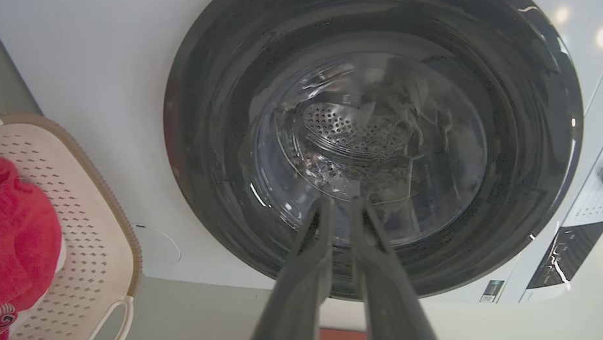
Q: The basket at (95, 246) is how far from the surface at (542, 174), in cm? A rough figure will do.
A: 67 cm.
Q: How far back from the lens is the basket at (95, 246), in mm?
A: 543 mm.
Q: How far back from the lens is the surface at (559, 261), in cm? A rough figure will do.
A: 51 cm.
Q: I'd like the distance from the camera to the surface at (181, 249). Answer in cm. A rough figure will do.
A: 67 cm.
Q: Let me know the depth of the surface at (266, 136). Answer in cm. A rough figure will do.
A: 49 cm.
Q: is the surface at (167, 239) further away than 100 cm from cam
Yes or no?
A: No.
